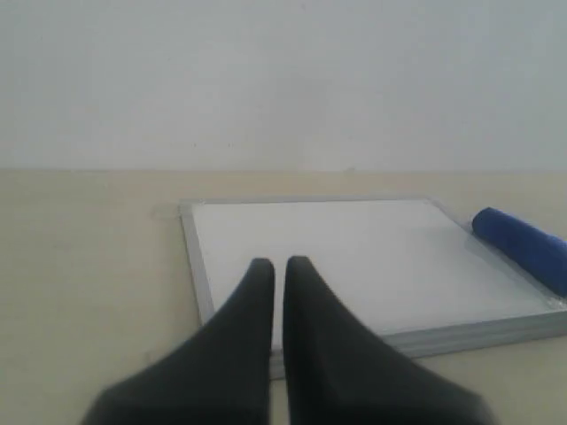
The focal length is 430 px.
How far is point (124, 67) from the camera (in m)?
0.576
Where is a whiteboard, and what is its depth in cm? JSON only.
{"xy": [354, 257], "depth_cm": 53.1}
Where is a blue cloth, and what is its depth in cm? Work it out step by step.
Pixel: (523, 243)
Edges: (515, 263), (540, 230)
Size in pixels = sqrt((540 - 515)**2 + (263 - 230)**2) = 41 px
Real size ~ 5.1 cm
Depth = focal length * real size / size in pixels = 430 * 5.1 / 41 = 53.5 cm
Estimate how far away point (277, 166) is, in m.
0.726
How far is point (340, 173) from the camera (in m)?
0.767
